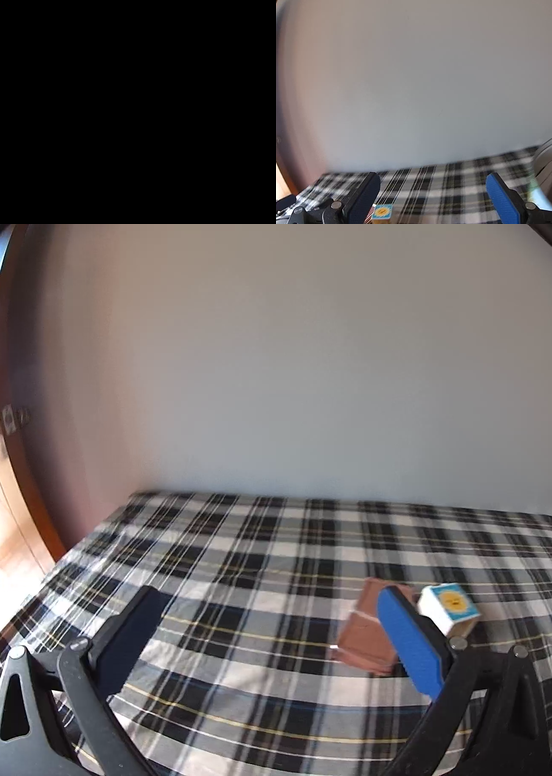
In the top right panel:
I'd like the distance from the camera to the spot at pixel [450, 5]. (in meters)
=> 0.299 m
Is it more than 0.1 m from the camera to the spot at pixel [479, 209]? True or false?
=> true
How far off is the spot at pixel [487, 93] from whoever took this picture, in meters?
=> 0.314 m
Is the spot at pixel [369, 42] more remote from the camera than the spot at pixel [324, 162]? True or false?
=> false
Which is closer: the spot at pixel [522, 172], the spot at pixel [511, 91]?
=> the spot at pixel [522, 172]
